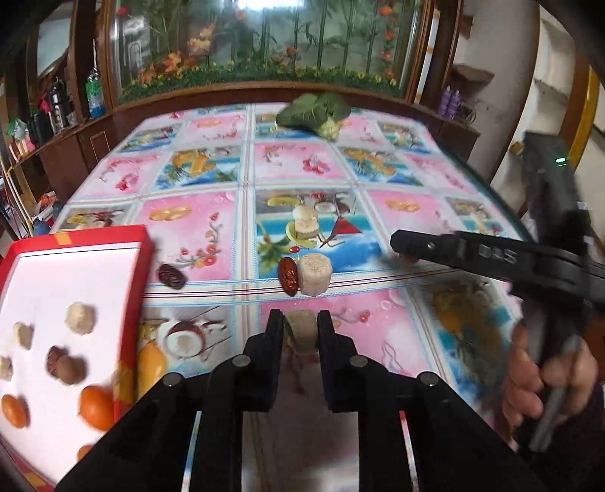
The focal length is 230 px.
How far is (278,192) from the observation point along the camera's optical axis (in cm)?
26.9

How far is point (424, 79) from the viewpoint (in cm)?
105.9

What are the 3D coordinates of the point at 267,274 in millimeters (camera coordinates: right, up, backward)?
(-27, -15, -195)

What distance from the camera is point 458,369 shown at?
0.476 feet

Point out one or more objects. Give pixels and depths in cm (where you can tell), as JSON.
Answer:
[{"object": "red date", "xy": [288, 276], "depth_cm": 17.9}, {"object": "green leafy vegetable", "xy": [316, 112], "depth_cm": 37.1}, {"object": "red tray", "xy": [76, 242]}, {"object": "pale beige fruit chunk", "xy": [301, 332], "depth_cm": 11.8}, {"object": "dark date", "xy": [171, 276], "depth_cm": 16.5}, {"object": "larger pale chunk", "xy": [316, 274], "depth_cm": 16.8}]

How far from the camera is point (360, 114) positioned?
0.494 m

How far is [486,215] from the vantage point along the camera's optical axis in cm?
31.3

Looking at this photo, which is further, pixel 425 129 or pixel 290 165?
pixel 425 129

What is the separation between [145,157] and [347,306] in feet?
1.315

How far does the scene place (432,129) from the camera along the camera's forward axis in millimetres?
1136

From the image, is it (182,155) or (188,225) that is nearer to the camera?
(188,225)

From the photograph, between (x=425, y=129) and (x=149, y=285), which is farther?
(x=425, y=129)

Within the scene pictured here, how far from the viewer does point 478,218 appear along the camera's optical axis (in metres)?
0.299

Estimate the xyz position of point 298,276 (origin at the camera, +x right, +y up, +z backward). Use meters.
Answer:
(-0.001, -0.016, -0.182)

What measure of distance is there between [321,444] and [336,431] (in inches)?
0.51

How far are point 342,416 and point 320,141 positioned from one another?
41.1 cm

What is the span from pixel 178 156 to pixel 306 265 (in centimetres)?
30.6

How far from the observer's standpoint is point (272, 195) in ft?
0.869
